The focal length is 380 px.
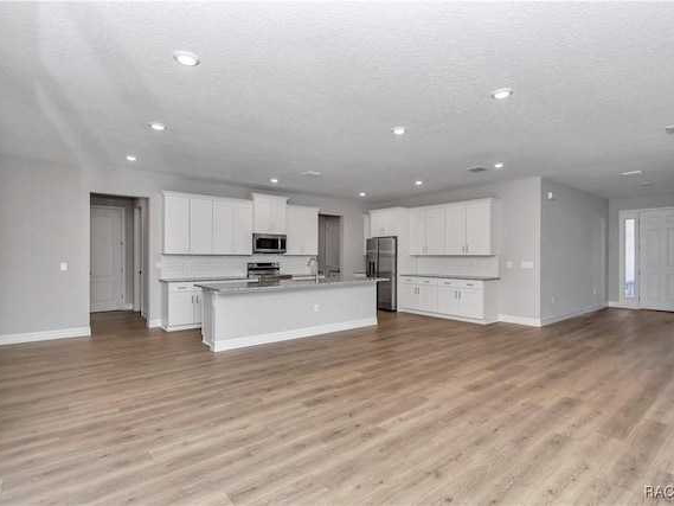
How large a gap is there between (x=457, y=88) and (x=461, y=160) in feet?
8.43

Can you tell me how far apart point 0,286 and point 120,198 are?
351 centimetres

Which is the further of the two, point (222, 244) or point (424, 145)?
point (222, 244)

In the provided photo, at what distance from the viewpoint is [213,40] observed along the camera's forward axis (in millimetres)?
2473

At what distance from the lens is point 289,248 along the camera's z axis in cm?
816

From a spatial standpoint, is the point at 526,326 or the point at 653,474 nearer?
the point at 653,474

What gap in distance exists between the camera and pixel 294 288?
5.60 m

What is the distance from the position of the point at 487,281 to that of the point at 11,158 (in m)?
7.81

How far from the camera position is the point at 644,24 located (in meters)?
2.17

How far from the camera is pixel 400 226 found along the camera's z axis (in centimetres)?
880

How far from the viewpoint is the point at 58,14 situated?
7.35ft

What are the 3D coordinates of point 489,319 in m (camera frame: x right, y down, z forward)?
(2.88, 1.25, 7.07)

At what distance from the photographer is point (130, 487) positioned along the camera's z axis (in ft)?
7.13

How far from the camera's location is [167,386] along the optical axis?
12.4 ft

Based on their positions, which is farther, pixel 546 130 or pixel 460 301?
pixel 460 301

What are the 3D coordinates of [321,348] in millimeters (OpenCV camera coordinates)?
(-201, 1299, 5193)

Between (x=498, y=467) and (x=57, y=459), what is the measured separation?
2.76 m

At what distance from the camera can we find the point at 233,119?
393 centimetres

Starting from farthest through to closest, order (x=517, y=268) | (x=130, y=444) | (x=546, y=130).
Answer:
(x=517, y=268) > (x=546, y=130) > (x=130, y=444)

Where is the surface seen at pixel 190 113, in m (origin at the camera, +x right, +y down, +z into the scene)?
(-1.42, -1.36, 3.78)

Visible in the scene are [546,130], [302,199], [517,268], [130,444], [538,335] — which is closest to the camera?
[130,444]

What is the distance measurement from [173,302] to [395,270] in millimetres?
4713

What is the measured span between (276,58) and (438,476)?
2.90 m
